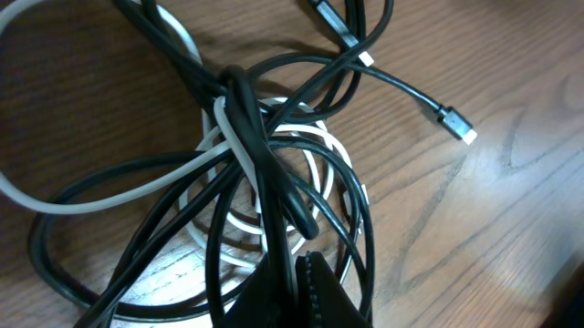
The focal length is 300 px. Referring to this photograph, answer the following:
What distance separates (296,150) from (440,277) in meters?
0.144

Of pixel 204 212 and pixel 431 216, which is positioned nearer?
pixel 204 212

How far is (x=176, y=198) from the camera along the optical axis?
4.75 inches

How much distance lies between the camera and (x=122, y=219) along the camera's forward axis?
0.119 meters

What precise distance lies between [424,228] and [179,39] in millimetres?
182

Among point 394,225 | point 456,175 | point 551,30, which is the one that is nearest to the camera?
point 394,225

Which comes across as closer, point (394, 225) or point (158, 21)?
point (158, 21)

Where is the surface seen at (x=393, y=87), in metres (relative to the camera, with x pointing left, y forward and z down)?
(-0.061, 0.181, -0.047)

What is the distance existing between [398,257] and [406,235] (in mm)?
15

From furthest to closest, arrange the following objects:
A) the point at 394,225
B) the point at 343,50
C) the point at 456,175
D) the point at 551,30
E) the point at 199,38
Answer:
the point at 551,30 > the point at 456,175 > the point at 394,225 > the point at 343,50 > the point at 199,38

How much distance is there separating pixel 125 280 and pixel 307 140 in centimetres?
9.3

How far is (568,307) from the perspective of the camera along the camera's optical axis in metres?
0.290

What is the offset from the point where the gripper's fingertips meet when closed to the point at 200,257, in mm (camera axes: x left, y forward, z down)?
(41, 38, 8)

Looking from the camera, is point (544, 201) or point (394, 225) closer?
point (394, 225)

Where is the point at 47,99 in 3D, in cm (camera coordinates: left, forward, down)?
(9.0, 10.7, -2.4)

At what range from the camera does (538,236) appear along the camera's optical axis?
0.264 m

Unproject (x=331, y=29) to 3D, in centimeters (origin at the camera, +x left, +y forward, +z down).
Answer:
(-2.0, 15.9, -7.3)

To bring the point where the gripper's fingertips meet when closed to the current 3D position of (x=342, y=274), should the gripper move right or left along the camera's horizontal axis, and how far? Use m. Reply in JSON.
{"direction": "right", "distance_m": 0.028}

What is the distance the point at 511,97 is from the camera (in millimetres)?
236

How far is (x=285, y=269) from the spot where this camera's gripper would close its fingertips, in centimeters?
2.0

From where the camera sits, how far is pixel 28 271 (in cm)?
10.7

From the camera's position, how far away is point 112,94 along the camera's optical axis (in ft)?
0.381

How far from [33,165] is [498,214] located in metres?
0.291

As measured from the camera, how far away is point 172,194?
11.9 centimetres

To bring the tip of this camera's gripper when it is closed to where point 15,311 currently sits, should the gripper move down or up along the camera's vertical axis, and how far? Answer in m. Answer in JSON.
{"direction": "down", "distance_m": 0.019}

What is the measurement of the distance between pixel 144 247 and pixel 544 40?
340 mm

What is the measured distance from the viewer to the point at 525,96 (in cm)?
24.5
